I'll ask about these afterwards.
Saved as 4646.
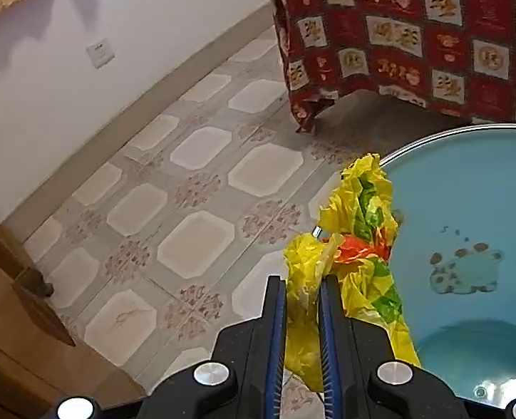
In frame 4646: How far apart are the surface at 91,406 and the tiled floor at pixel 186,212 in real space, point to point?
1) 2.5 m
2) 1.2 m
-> 2
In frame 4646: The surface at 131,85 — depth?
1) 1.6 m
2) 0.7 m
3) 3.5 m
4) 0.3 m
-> 1
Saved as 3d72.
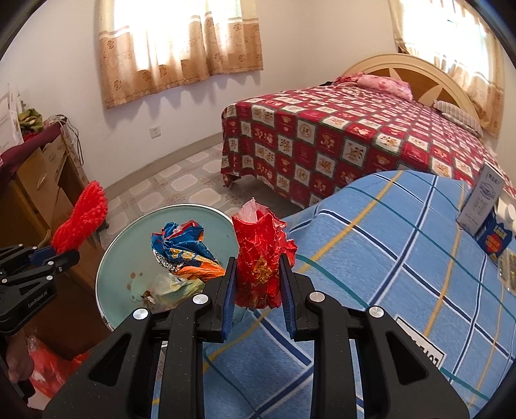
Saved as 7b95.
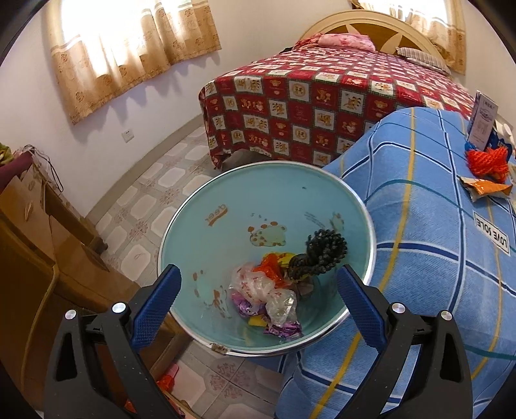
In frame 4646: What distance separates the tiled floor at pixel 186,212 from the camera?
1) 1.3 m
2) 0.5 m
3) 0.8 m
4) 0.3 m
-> 1
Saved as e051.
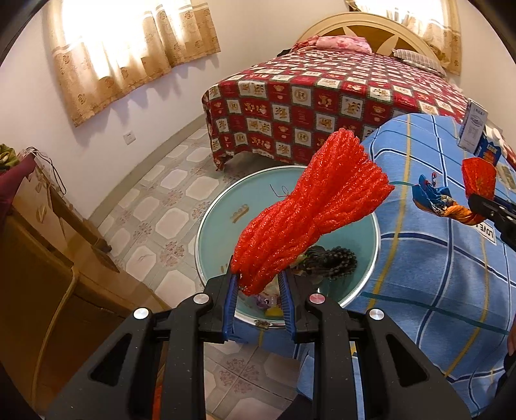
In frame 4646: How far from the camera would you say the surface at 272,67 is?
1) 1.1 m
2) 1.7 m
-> 2
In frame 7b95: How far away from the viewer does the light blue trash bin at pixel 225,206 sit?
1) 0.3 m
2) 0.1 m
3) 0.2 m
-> 1
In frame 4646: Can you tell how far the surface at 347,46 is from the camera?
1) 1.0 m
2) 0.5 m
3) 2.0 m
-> 1
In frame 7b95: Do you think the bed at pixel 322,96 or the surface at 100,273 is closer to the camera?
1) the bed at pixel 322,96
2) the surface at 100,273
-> 2
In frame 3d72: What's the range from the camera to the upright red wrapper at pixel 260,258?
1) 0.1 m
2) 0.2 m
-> 1
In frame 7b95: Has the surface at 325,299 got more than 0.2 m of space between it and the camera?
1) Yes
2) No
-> 1
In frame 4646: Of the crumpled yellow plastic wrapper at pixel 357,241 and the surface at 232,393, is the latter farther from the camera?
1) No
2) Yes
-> 1
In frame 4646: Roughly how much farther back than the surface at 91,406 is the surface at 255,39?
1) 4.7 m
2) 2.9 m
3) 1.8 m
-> 3
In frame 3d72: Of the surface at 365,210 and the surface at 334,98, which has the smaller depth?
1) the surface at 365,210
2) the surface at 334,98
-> 1
